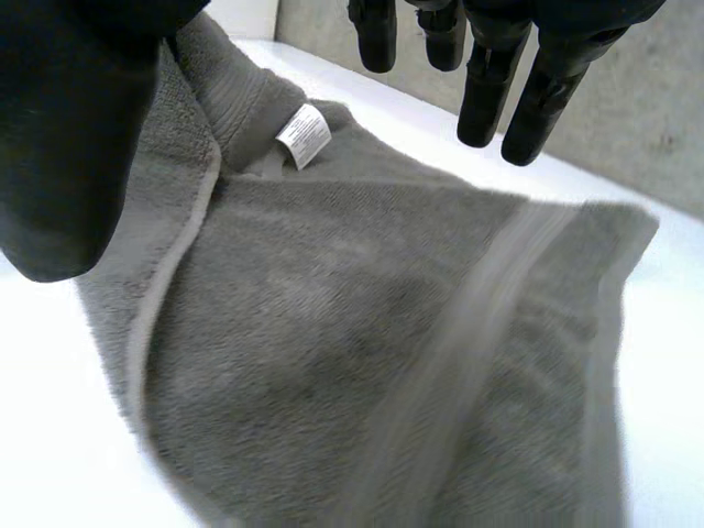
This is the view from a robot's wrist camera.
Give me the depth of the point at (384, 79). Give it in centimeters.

About 82.2 cm.

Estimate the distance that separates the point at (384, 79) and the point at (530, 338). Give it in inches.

About 26.8 in.

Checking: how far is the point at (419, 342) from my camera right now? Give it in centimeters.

About 24.9 cm.

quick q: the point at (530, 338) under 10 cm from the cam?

No.

